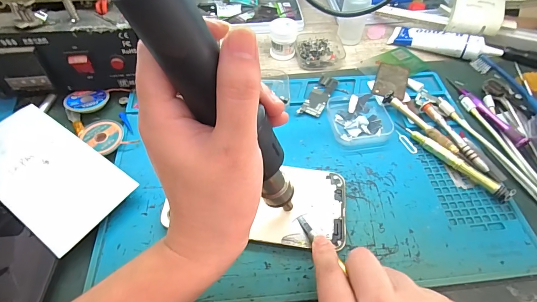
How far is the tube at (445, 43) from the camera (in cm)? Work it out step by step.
Edge pixels: (390, 36), (504, 52)
Physical size ≈ 15.7 cm
Size in the image = √((504 - 390)² + (52 - 36)²) = 115 px
Focal length ≈ 320 px
Distance = focal length · physical size / size in the image = 320 · 15.7 / 115 = 43.7 cm
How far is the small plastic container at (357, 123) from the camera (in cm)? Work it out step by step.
Edge pixels: (329, 122), (393, 122)
Physical size ≈ 7.1 cm
Size in the image = 393 - 329 = 64 px
Distance = focal length · physical size / size in the image = 320 · 7.1 / 64 = 35.5 cm
